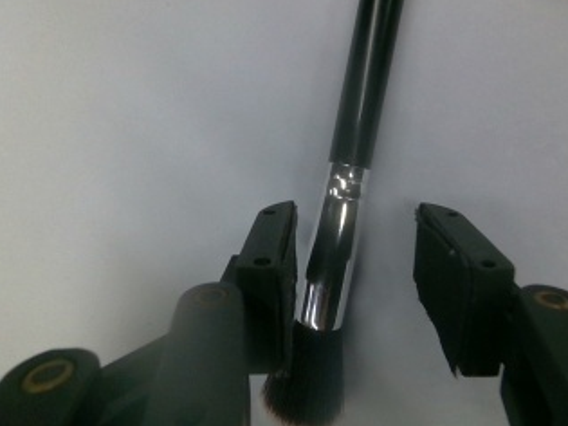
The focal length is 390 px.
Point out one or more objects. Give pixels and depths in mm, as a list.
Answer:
- brush [343,257]: 92 mm

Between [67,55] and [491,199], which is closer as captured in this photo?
[491,199]

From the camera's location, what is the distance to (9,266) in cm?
14.8

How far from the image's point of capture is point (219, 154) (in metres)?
0.126

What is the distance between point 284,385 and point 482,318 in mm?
50

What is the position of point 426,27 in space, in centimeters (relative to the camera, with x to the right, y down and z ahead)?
(4.0, -5.3, 10.7)

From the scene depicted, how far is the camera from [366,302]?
11.9cm

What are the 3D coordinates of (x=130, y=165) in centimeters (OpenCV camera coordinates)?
(-5.0, -1.6, 13.3)

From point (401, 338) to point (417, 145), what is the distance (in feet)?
0.193

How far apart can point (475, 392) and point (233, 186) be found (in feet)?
0.320

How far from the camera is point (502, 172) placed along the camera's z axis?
106mm

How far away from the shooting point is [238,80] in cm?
12.1

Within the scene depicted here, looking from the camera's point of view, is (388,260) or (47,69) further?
(47,69)

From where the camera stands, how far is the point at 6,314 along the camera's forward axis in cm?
15.1

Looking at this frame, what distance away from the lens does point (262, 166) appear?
0.123 meters

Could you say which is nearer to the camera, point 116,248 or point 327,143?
point 327,143

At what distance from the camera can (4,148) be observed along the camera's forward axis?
0.472ft

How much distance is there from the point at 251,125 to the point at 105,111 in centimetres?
5.0
